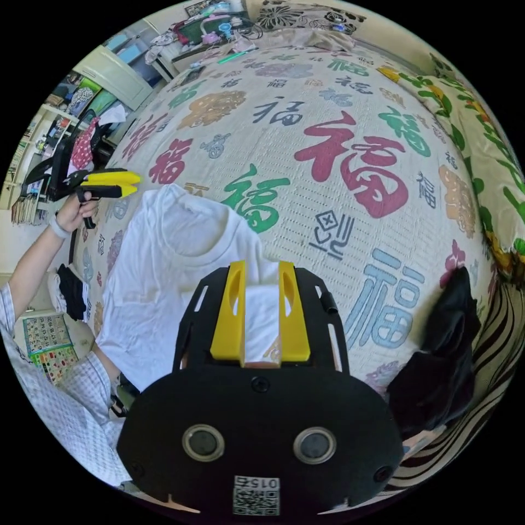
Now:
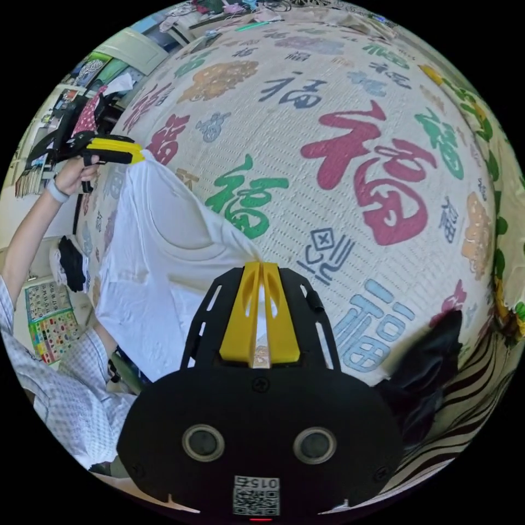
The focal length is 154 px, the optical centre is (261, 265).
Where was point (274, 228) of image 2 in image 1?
[283, 218]
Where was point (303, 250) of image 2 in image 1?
[312, 232]
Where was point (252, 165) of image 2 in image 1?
[256, 172]
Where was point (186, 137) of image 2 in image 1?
[192, 156]
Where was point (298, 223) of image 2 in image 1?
[304, 211]
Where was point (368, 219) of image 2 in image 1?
[359, 199]
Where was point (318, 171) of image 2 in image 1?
[311, 169]
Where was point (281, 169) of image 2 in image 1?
[281, 171]
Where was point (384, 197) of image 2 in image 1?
[368, 180]
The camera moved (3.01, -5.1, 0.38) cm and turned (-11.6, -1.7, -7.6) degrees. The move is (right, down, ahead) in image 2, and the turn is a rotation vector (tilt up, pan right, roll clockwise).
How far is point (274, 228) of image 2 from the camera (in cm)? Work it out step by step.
Same point in image 1: (283, 218)
Lens distortion: small
With the camera's turn undone = (283, 218) rotated by (11.6, 1.7, 7.6) degrees = (299, 185)
Parallax in y = 185 − 228 = -43 px
Pixels from centre = 185 − 265 = -80 px
Depth = (focal length × move down − pixels from centre × move ahead) / parallax = (154 × (-5.1) − (-80) × 0.38) / (-43) = (-785.4 − (-30.4)) / (-43) = -755 / (-43) = 17.6 cm
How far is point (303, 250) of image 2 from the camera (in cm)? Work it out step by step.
Same point in image 1: (312, 232)
Lens distortion: small
With the camera's turn undone = (312, 232) rotated by (11.6, 1.7, 7.6) degrees = (327, 205)
Parallax in y = 205 − 250 = -45 px
Pixels from centre = 205 − 265 = -60 px
Depth = (focal length × move down − pixels from centre × move ahead) / parallax = (154 × (-5.1) − (-60) × 0.38) / (-45) = (-785.4 − (-22.8)) / (-45) = -762.6 / (-45) = 16.9 cm
